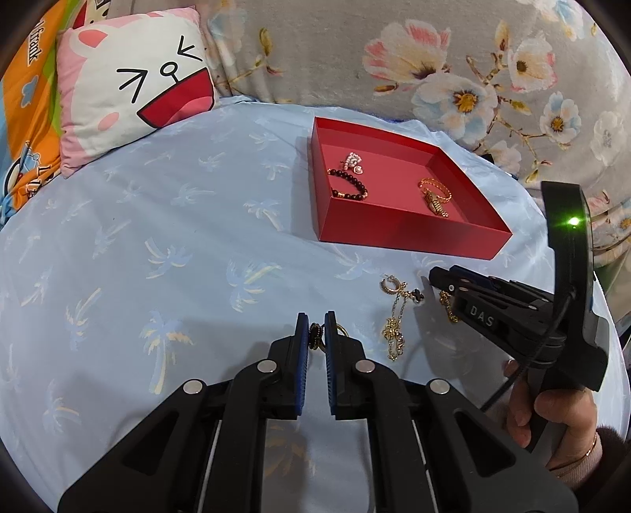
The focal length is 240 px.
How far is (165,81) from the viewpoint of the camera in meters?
0.289

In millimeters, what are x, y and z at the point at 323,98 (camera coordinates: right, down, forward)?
(19, -374, 490)

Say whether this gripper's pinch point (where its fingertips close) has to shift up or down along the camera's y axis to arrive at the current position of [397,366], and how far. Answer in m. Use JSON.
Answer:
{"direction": "down", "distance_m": 0.044}

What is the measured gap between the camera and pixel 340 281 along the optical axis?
19.8cm

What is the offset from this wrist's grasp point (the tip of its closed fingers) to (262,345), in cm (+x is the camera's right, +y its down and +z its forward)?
(-3.4, 2.4, 1.8)

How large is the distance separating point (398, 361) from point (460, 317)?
2.19 inches

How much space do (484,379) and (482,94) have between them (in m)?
0.592

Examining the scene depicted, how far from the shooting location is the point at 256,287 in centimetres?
17.8

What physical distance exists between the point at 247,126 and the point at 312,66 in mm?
229

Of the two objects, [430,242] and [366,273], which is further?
[430,242]

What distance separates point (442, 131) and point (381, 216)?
0.466m

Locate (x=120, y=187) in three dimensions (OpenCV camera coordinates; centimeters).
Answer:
(-24.7, -8.7, 22.4)

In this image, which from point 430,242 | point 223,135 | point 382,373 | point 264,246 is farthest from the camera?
point 223,135

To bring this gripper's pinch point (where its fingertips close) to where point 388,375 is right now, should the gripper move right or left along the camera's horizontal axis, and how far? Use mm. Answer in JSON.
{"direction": "right", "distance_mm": 22}

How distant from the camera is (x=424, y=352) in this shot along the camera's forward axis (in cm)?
16.4

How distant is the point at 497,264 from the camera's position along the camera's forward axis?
10.33 inches

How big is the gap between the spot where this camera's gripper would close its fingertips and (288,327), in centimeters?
3.9

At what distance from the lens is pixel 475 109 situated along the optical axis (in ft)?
1.364

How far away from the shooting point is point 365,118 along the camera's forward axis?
471mm

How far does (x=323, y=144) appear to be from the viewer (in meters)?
0.380

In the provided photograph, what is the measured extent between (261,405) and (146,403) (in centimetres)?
11.1

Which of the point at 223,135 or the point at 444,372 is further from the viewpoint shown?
the point at 223,135

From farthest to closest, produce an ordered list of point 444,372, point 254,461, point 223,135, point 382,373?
point 223,135 → point 444,372 → point 382,373 → point 254,461

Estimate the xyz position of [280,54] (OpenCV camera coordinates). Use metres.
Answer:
(-0.078, -0.445, 0.394)

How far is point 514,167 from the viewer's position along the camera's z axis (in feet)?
1.639

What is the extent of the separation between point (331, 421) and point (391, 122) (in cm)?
58.2
